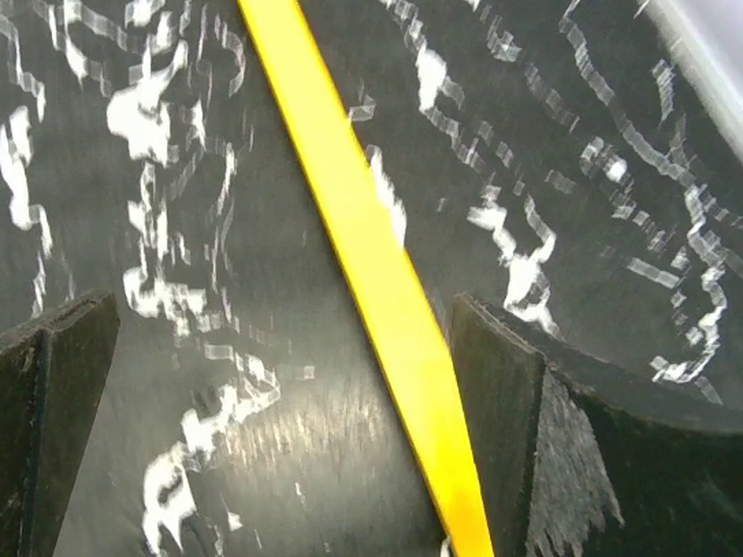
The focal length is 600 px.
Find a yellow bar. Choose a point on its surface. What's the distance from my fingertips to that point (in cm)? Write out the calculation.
Where the fingertips would meet: pixel (278, 305), depth ≈ 14.9 cm
Yellow bar: pixel (408, 341), depth ≈ 19.7 cm
Ahead = object depth - fingertip depth = 19.7 - 14.9 = 4.8 cm
Right of the fingertips ≈ 4.0 cm
Down from the fingertips ≈ 1.8 cm
Distance = √(ahead² + right² + down²) = √(4.8² + 4.0² + 1.8²) = 6.5 cm
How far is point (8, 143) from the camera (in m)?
0.25
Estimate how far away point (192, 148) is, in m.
0.24
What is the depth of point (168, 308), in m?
0.21
